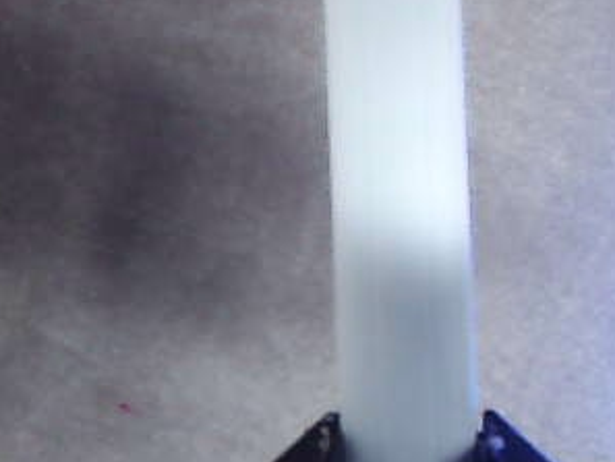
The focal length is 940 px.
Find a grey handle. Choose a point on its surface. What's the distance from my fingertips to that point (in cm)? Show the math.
Where the fingertips would meet: at (410, 444), depth ~ 13.3 cm
Grey handle: at (396, 255), depth ~ 11.4 cm
Ahead = object depth - fingertip depth = 11.4 - 13.3 = -1.9 cm
Right of the fingertips ~ -0.2 cm
Down from the fingertips ~ -2.7 cm
Straight-line distance = sqrt(ahead**2 + right**2 + down**2) = sqrt((-1.9)**2 + (-0.2)**2 + (-2.7)**2) = 3.3 cm
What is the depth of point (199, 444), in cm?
25.1
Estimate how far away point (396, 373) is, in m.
0.114
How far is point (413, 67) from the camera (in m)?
0.113
